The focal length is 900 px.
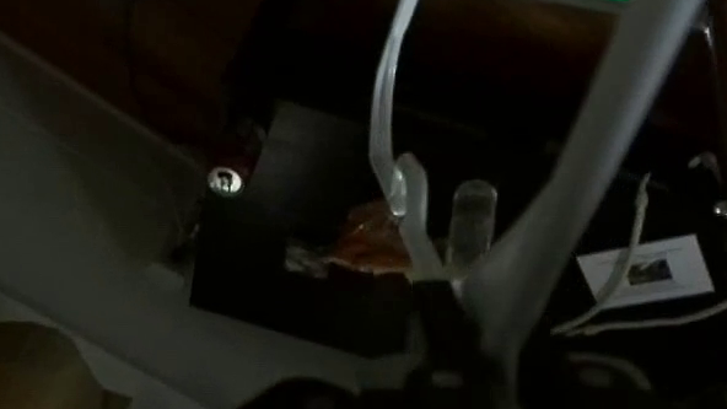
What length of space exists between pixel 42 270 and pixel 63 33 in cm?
53.1

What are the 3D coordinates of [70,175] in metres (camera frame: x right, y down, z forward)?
(-0.602, -0.061, 1.817)

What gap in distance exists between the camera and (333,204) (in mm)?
1443

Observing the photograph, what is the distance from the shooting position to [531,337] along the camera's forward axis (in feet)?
0.482

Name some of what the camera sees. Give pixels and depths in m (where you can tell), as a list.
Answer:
- close hanger (633, 53)
- table (258, 290): 1.616 m

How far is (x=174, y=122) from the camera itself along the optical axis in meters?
1.988

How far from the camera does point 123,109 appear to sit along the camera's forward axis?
6.508ft

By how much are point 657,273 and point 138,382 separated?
91.0cm

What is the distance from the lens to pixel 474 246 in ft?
4.301

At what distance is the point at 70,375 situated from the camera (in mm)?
1362

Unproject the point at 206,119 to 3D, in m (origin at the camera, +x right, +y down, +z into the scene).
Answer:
(-0.345, -0.186, 1.967)

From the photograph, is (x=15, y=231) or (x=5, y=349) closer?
(x=5, y=349)

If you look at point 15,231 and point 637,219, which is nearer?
point 637,219

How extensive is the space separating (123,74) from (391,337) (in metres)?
0.819

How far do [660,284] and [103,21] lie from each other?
1.182 metres

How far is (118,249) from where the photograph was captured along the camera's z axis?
179.1cm

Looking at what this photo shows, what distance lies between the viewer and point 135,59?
6.200ft

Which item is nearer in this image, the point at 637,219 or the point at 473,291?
the point at 473,291
